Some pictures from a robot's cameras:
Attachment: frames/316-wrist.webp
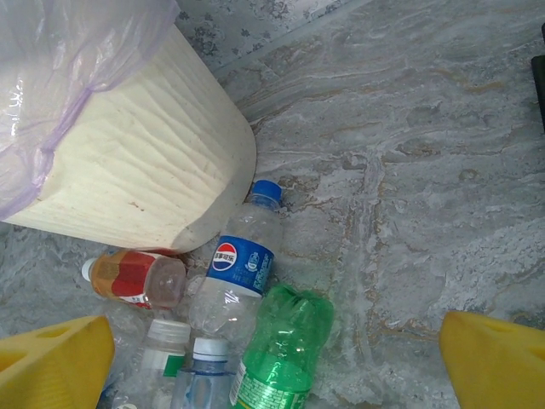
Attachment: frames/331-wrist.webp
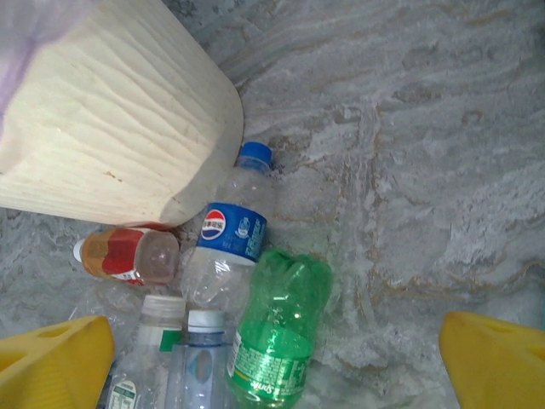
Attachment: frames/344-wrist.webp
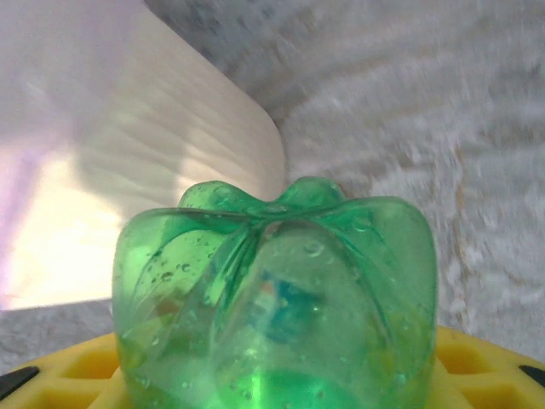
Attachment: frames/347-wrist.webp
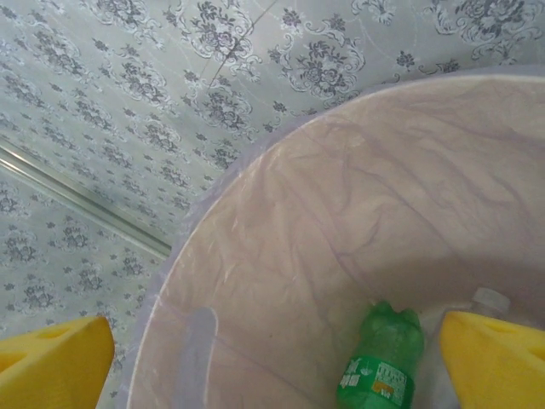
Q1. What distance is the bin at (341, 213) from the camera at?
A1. 10.7 inches

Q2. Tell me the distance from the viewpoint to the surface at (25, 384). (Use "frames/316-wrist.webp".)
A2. 2.5 inches

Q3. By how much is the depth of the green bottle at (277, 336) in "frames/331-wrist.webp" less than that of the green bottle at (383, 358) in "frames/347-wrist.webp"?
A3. 2.6 inches

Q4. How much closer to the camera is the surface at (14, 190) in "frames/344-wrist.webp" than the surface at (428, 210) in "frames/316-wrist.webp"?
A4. 6.7 inches

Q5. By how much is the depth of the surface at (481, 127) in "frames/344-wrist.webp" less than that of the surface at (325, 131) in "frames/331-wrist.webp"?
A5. 3.4 inches

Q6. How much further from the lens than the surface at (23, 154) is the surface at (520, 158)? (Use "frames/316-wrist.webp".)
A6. 3.8 inches

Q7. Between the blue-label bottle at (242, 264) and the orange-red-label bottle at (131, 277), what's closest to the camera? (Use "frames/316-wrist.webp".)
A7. The blue-label bottle

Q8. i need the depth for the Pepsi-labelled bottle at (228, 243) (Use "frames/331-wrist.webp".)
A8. 10.9 inches

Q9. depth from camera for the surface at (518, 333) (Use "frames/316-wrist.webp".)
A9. 3.0 inches

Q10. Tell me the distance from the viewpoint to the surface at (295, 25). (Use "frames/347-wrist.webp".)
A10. 9.3 inches

